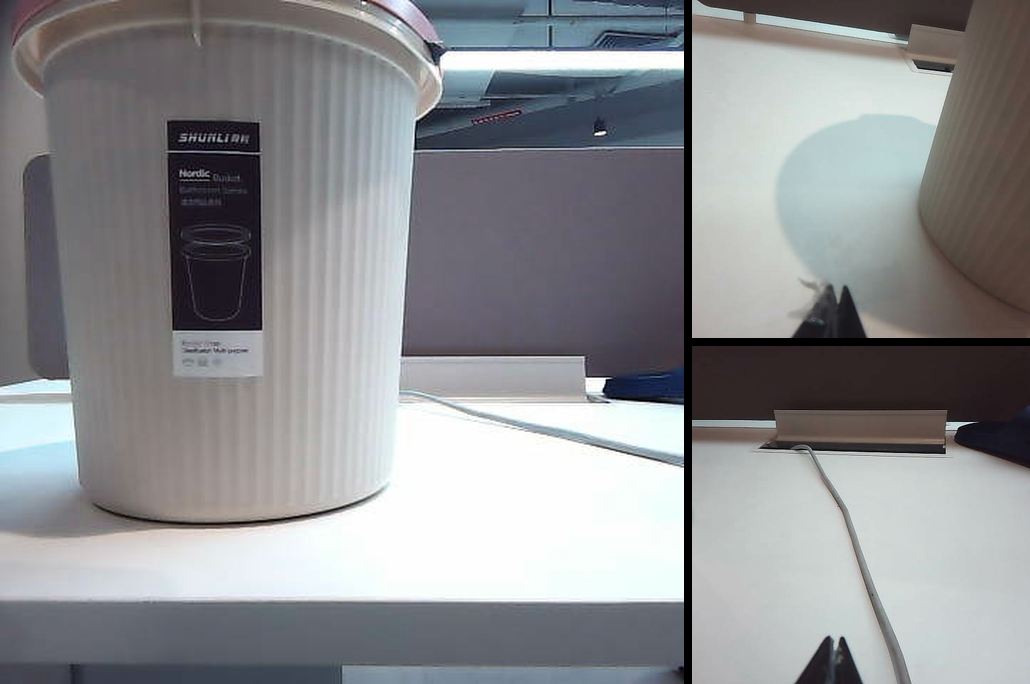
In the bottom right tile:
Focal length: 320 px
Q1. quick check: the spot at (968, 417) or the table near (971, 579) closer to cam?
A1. the table near (971, 579)

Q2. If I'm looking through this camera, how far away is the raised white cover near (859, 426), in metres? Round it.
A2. 0.69 metres

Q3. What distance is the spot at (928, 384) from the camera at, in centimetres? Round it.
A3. 65 centimetres

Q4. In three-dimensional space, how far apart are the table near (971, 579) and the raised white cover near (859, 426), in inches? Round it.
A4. 18 inches

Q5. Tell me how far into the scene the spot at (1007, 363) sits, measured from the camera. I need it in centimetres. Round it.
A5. 60 centimetres

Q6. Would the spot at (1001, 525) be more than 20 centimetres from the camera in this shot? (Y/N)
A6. Y

